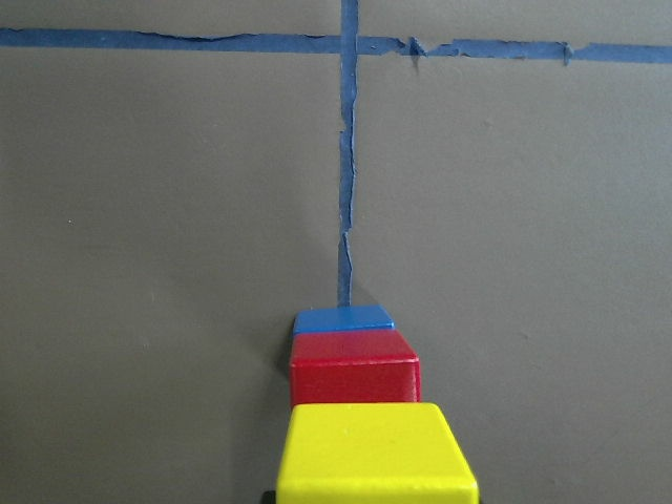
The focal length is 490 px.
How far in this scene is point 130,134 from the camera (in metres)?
0.272

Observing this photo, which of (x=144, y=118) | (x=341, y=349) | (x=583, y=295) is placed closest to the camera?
(x=341, y=349)

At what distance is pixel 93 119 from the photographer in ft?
0.887

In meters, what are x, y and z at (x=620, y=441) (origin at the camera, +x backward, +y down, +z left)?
(-0.300, 0.115, -0.175)

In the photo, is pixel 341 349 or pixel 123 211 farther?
pixel 123 211

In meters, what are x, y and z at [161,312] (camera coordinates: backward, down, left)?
(-0.280, 0.033, 0.100)

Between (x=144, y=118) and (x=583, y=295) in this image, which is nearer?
(x=144, y=118)

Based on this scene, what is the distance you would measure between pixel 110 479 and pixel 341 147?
0.235m

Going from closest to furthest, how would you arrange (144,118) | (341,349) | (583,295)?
(341,349), (144,118), (583,295)

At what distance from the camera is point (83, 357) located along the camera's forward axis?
0.917 ft

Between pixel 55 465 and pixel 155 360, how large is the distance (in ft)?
0.281

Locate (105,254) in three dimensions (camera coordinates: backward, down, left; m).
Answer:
(-0.276, 0.000, 0.131)

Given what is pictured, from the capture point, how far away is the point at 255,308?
28.3cm

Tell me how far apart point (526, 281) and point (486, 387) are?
68 millimetres

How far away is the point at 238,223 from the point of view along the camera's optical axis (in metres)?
0.279

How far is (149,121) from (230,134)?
0.045 m

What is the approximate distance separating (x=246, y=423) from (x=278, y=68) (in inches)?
8.06

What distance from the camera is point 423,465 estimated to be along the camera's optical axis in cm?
12.8

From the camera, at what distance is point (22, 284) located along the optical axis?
27.5 cm

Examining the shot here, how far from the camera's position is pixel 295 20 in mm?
272

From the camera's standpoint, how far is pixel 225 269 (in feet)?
0.919

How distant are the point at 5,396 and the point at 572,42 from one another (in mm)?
384

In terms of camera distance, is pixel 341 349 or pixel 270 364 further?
pixel 270 364
